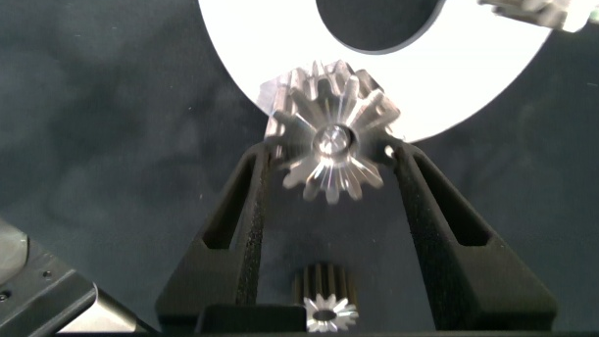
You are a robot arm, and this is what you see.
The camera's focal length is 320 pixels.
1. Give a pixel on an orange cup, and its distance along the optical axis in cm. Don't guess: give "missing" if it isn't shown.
missing
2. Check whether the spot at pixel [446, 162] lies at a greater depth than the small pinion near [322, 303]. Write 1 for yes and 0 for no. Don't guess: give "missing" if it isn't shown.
0
